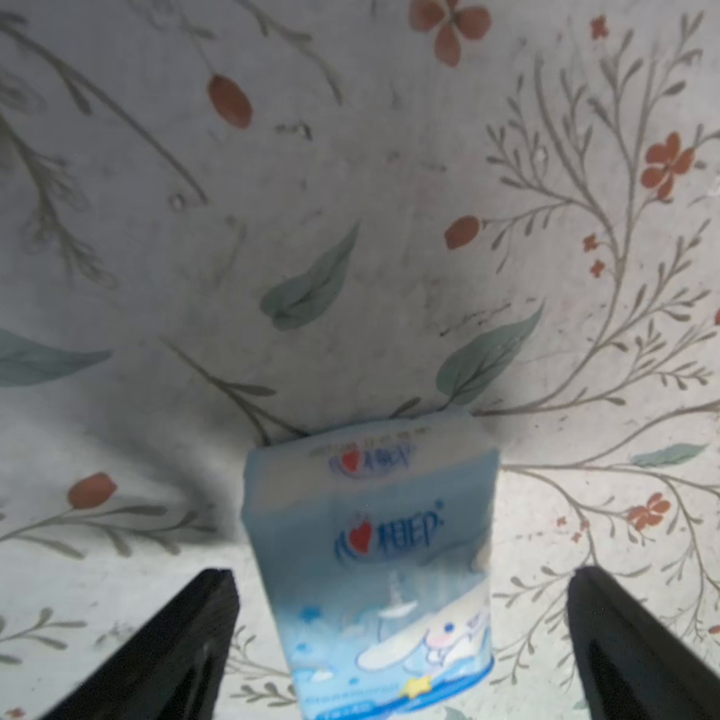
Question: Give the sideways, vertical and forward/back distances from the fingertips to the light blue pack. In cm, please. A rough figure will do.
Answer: 0 centimetres left / 2 centimetres up / 1 centimetre back

